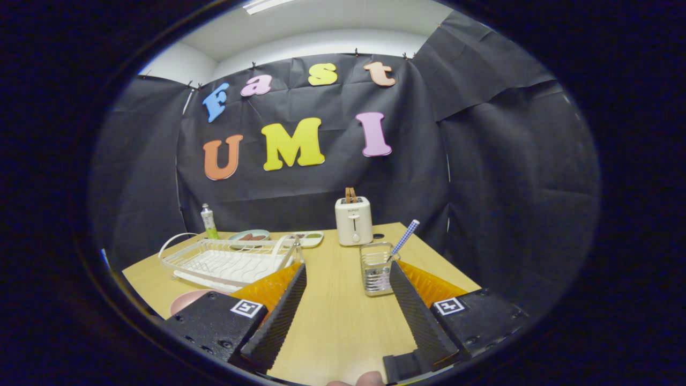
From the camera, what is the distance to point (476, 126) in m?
0.576

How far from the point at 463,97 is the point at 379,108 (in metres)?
0.515

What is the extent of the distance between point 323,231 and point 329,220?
0.392 ft

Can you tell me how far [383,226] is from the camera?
801mm

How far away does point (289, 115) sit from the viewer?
87.1 centimetres

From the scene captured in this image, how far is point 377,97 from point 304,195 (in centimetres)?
82.3

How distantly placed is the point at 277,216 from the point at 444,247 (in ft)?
3.444

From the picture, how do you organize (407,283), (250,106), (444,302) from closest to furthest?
(444,302), (407,283), (250,106)

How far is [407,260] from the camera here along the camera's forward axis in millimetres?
427

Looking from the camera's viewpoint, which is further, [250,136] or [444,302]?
[250,136]

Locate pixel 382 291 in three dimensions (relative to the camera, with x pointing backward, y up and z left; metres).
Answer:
(-0.279, -0.206, -0.067)

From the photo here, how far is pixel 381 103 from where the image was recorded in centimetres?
89.4

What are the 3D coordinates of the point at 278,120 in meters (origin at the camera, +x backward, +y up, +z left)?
(-0.865, 0.520, 0.410)

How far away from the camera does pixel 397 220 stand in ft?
3.140

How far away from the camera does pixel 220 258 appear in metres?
0.431

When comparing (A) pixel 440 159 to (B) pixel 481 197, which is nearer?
(B) pixel 481 197

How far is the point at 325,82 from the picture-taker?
0.869 m

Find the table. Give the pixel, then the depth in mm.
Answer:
[343,316], 230 mm
